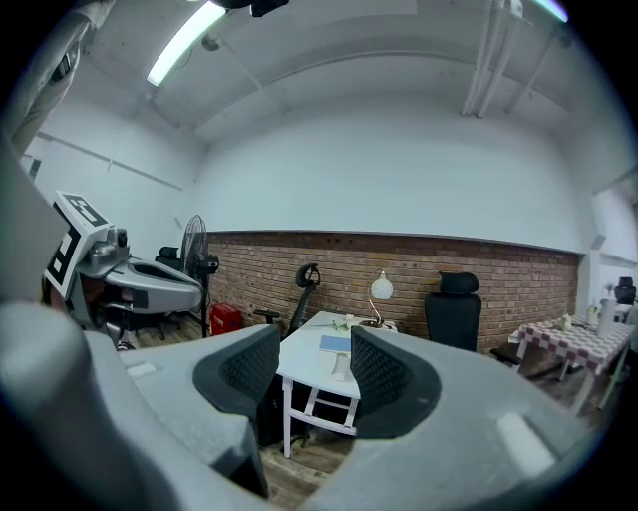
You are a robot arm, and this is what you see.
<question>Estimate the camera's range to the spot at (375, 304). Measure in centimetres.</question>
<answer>112.6</answer>
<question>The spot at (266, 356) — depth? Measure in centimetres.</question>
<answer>7.8</answer>
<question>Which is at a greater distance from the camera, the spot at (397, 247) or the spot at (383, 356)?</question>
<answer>spot at (397, 247)</answer>
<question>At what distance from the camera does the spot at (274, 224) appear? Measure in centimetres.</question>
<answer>135.4</answer>
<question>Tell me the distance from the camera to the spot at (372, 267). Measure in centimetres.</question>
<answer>116.5</answer>
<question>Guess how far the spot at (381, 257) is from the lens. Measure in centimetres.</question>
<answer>114.9</answer>
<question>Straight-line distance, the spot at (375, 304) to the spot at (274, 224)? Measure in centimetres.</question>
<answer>111.7</answer>
